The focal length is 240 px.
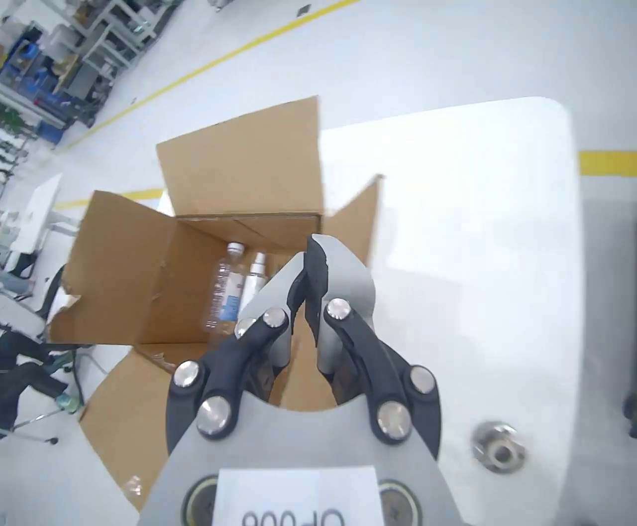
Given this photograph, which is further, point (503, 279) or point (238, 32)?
point (238, 32)

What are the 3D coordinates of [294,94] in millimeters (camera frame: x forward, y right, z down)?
(1554, -109, -1054)

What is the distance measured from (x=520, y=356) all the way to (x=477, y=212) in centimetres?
19.5

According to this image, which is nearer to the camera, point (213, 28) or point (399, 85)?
point (399, 85)

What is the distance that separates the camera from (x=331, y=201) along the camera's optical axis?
46.3cm

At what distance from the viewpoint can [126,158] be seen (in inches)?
98.48

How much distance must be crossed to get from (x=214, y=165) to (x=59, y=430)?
2862 mm

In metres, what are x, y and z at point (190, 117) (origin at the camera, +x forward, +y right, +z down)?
(2.122, -1.097, -1.241)

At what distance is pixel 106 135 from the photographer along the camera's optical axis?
3058 mm

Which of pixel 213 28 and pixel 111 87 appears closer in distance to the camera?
pixel 213 28

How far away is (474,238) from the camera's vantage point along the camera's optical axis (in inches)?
12.86

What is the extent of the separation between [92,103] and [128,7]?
5.055ft

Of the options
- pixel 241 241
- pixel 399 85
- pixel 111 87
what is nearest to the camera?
pixel 241 241

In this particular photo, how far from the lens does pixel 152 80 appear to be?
9.513 feet

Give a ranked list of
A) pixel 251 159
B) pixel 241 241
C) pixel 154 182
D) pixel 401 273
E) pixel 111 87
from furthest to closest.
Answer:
pixel 111 87, pixel 154 182, pixel 241 241, pixel 401 273, pixel 251 159

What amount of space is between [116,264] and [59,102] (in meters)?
5.203

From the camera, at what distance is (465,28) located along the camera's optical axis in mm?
1105

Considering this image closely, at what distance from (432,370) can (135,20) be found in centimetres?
535.1

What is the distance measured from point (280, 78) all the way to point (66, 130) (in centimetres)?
482.9

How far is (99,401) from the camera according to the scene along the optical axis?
0.322m

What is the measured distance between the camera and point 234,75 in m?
1.990

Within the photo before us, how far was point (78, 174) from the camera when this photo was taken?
3.120 metres

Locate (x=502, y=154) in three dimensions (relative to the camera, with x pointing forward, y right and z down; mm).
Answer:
(335, 286, -147)
